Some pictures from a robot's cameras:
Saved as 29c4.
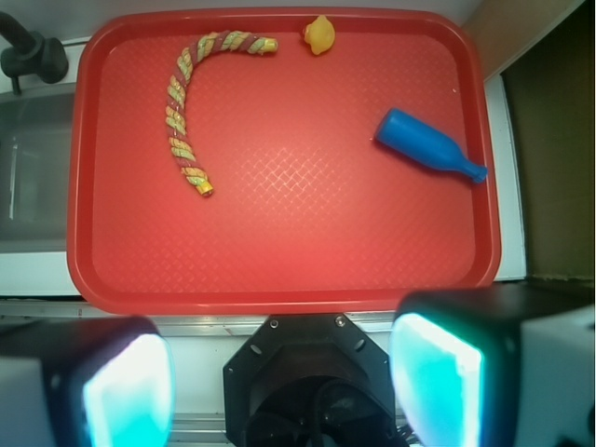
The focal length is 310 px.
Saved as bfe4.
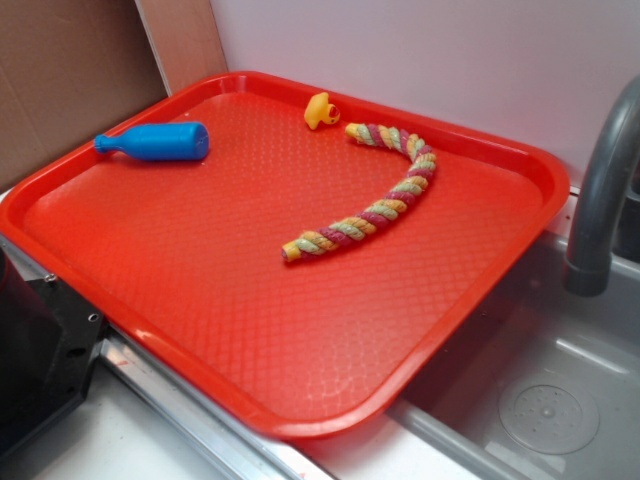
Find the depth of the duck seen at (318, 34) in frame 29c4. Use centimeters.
29.3 cm
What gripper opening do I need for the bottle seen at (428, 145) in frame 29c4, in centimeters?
3.4 cm
